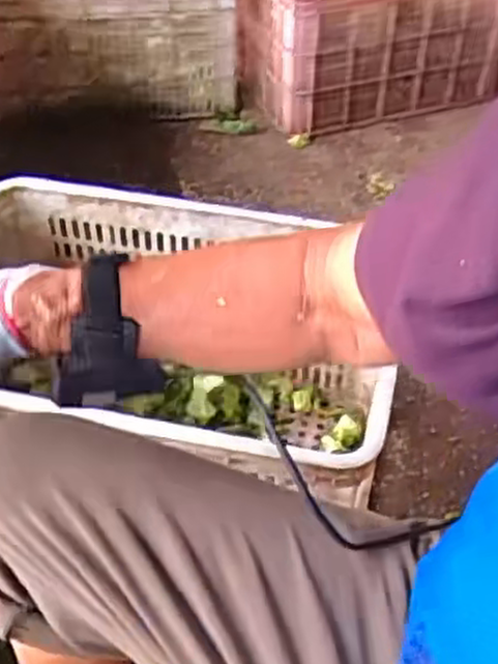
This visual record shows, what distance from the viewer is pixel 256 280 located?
45.8cm

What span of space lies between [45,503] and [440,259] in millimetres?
287

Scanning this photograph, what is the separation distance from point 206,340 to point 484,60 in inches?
52.90

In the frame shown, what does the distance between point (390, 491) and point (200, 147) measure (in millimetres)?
806

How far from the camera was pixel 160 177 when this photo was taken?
160.5cm

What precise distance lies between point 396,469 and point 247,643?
610 mm

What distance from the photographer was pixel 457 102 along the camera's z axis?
1.617 metres

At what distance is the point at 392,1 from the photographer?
57.32 inches

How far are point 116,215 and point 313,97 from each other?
65.1cm

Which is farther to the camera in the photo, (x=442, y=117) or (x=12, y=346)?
(x=442, y=117)

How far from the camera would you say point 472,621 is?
244 mm

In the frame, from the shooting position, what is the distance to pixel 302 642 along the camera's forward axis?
46.6cm

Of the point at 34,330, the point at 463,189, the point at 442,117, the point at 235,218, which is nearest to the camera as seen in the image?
the point at 463,189

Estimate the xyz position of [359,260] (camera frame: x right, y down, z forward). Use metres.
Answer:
(0.056, -0.035, 0.402)

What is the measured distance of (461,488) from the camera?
102.6cm

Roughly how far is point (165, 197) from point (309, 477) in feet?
1.336

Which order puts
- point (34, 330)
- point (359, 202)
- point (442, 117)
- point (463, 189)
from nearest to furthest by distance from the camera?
point (463, 189), point (34, 330), point (359, 202), point (442, 117)

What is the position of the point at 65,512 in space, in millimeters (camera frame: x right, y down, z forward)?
(-110, 109, 475)

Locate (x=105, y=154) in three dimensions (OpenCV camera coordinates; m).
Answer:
(-0.284, -0.348, 1.606)

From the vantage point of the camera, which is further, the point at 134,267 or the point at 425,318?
the point at 134,267

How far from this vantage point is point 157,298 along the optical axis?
1.495ft

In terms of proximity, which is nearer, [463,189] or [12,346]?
[463,189]

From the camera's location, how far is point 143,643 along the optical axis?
18.32 inches
